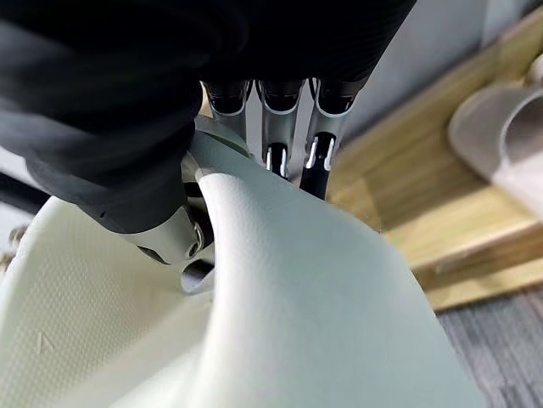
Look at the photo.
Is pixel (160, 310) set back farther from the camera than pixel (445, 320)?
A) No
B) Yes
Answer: A
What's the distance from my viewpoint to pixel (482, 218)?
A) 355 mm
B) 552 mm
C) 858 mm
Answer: A
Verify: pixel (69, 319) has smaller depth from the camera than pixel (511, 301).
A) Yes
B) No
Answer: A
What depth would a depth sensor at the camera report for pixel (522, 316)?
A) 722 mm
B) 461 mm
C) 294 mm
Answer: B
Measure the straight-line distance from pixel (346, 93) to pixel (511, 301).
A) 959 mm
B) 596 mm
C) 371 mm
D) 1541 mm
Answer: B
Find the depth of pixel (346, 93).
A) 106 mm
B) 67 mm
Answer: A
